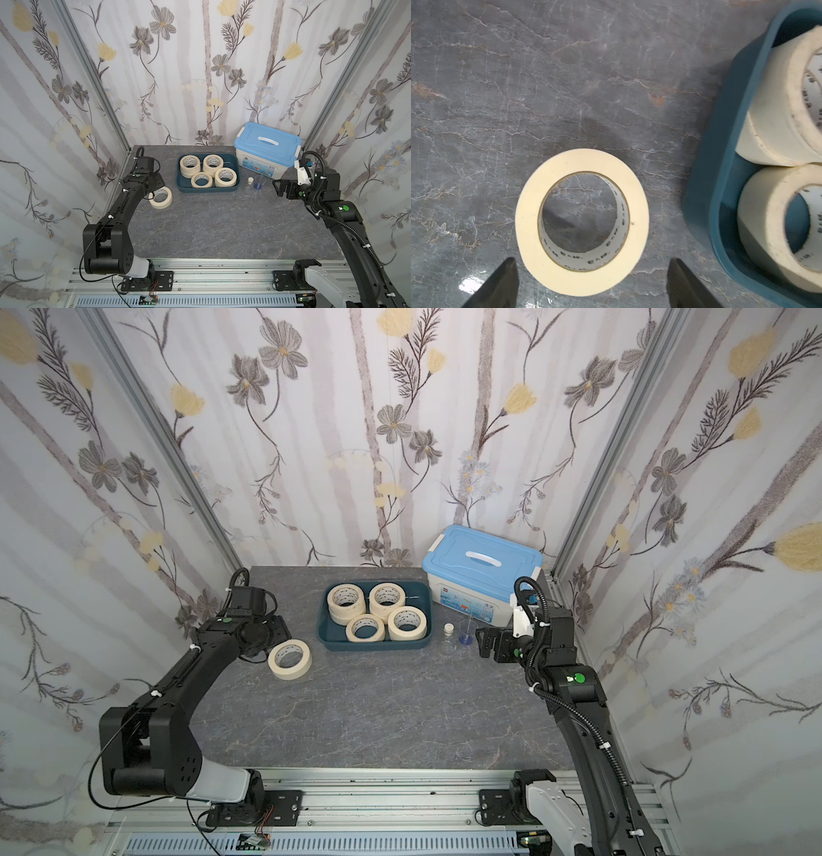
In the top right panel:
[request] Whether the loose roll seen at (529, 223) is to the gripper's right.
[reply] No.
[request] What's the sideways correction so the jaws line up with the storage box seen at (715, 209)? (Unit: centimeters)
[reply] right 9.7
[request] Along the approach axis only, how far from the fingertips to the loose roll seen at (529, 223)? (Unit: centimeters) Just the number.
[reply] 7.4
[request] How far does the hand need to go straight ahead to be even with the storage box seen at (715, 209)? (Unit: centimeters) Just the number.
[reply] 7.0
